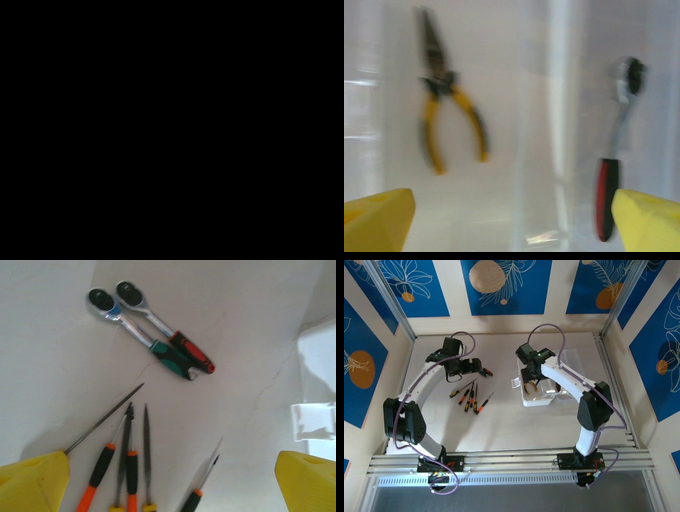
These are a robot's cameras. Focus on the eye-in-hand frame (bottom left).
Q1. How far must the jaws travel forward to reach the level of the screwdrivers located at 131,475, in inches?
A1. 3.6 inches

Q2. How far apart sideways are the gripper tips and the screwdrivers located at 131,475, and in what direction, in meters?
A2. 0.043 meters to the left

